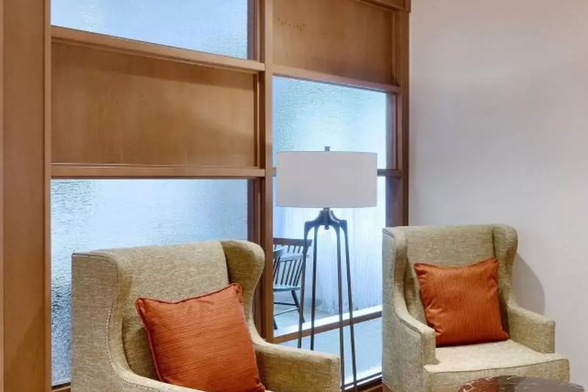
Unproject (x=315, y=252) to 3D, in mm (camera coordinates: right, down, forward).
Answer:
(119, 291, 4119)

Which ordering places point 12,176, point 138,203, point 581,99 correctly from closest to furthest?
point 12,176 < point 138,203 < point 581,99

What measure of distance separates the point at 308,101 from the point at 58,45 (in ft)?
4.76

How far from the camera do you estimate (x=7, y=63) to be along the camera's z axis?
2.84 metres

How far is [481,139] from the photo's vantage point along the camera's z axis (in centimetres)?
450

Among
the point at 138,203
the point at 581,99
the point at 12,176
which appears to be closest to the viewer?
the point at 12,176

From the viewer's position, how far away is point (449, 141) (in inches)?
183

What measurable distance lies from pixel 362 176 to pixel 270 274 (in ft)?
2.32

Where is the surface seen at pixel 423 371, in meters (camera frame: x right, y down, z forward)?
(0.58, 0.78, 3.51)

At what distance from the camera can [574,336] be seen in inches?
163

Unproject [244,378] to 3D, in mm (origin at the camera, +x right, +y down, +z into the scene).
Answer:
(-177, 681, 3032)

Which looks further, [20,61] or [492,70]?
[492,70]

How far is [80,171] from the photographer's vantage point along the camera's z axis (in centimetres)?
313

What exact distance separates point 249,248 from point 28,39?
1135 millimetres

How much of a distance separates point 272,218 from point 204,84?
715 mm

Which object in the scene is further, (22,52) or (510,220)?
(510,220)

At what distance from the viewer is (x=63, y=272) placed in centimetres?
319

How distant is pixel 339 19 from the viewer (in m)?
4.42

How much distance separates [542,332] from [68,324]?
213 centimetres

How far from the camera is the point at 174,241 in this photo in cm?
355

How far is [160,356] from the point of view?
9.33 ft

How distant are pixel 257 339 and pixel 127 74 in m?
1.20

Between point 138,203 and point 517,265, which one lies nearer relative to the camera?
point 138,203
